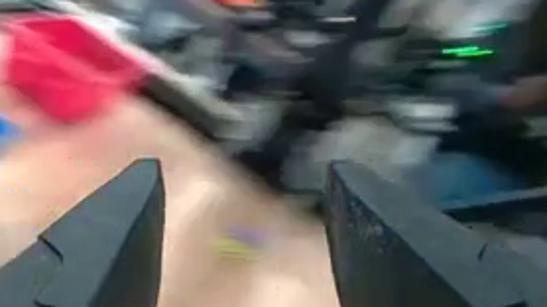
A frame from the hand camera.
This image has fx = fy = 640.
Less than 10 cm from the camera: is that where point (46, 250) is? Answer: Yes
How far away does point (268, 248) sit from the point where this was shot? In cm, please. Answer: 63.5 cm
Let me know the depth of point (144, 69). In cm, please. Answer: 69.1 cm
Give me the depth of point (309, 219). In cm, please. Answer: 77.2 cm
Measure how far point (309, 219) and point (144, 69) are from each other. In cm, please. Answer: 26.1 cm
Is distance camera to point (22, 298) smaller than 10 cm? Answer: Yes
Give the range difference of point (363, 272) relative to point (500, 286). In cm, please. Answer: 2.2 cm
